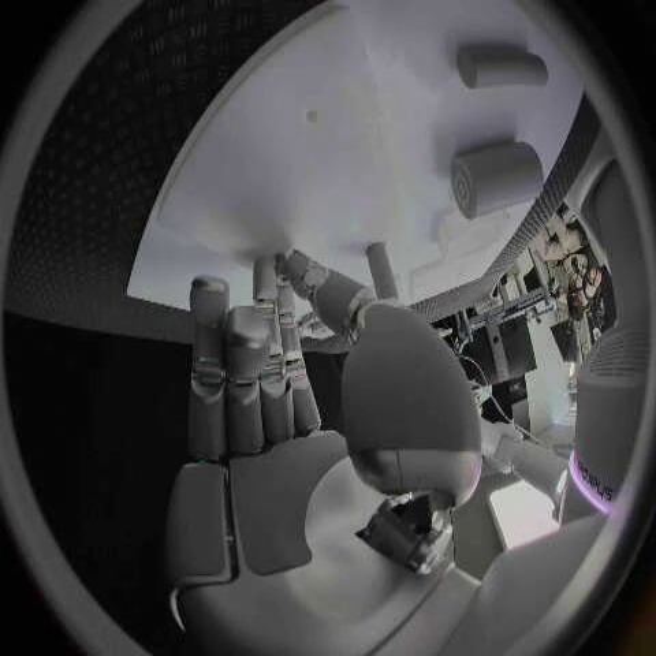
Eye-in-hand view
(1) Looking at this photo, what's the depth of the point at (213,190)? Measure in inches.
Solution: 2.6 inches
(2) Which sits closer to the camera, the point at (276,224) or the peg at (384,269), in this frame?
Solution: the point at (276,224)
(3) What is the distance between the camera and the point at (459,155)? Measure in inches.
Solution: 2.8 inches
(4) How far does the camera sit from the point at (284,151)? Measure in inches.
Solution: 2.4 inches
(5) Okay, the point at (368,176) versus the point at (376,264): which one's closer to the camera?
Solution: the point at (368,176)
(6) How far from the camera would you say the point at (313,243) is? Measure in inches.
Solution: 4.6 inches
